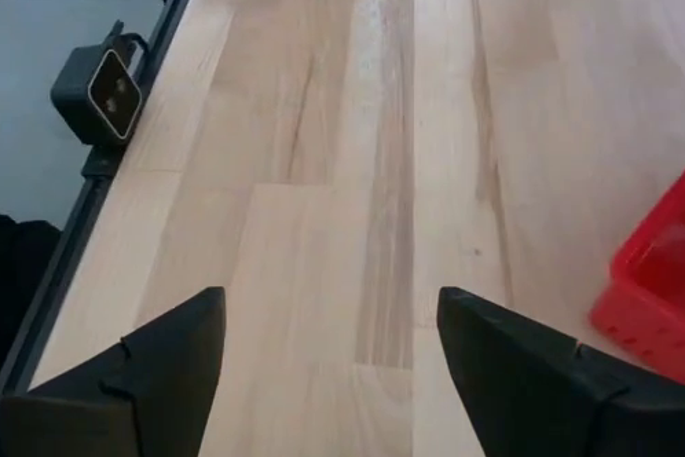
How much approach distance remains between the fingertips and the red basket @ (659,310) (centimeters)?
Approx. 3.7cm.

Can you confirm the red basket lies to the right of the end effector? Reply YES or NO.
YES.

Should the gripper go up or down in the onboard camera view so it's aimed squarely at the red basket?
Down.

